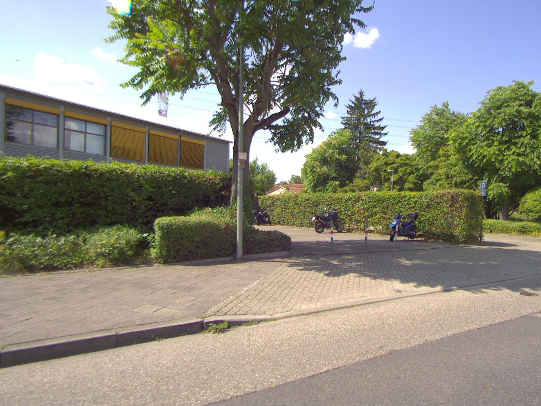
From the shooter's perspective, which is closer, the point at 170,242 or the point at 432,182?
the point at 170,242

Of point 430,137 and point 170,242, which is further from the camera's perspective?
point 430,137

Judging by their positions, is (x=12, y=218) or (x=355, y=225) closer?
(x=12, y=218)

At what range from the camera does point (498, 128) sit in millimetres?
22505

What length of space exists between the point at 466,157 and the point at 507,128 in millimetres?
4715

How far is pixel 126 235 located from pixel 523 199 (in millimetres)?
21359

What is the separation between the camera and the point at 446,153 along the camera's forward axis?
26.2 m

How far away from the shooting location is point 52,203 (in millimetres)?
9598

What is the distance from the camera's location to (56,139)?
66.0 feet

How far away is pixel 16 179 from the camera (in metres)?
8.17

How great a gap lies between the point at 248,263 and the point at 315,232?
9.41m

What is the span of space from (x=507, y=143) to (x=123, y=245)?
22.1m

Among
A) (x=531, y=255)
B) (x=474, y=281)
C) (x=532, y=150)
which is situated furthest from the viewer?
(x=532, y=150)

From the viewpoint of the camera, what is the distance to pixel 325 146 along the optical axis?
32.9m

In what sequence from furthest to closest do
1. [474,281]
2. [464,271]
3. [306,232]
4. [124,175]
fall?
[306,232], [124,175], [464,271], [474,281]

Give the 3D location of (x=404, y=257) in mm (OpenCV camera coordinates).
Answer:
(3833, 1502, 9366)

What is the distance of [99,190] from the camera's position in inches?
348

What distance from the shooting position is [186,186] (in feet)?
32.6

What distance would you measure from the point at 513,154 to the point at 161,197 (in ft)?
62.6

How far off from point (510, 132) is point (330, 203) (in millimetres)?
11532

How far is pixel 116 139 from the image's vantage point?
22929mm

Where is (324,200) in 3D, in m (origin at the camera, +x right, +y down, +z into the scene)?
(3.47, -0.19, 21.33)

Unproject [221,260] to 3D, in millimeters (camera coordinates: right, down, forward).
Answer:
(-1193, 1360, 8271)
